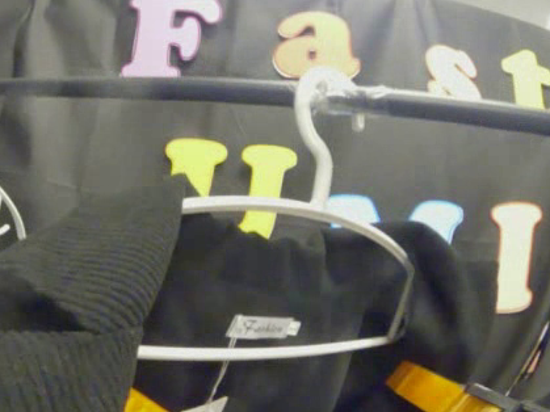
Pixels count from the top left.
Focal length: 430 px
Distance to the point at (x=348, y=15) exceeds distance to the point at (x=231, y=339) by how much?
83.9 cm
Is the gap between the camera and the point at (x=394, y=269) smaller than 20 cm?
no
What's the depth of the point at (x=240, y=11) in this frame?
113.7 cm
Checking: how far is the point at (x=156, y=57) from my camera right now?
113.9 cm
